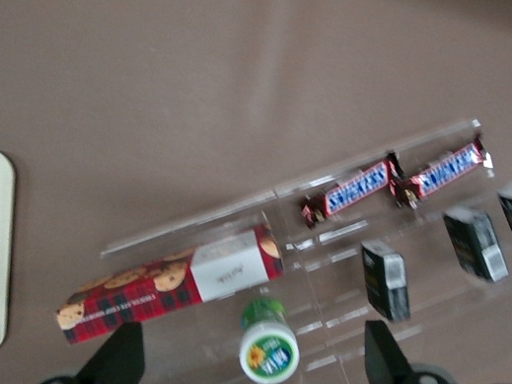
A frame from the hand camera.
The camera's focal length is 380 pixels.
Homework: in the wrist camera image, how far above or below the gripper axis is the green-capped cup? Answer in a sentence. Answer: To line the gripper up with the green-capped cup in its own frame, it must move 4.5 in down.
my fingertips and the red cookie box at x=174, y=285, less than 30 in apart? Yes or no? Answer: yes
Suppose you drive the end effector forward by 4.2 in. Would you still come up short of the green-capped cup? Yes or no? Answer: yes
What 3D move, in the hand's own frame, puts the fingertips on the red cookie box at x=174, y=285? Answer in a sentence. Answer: The fingertips will meet the red cookie box at x=174, y=285 after a gripper-frame move of 4.1 in left, 2.9 in down and 9.2 in forward.
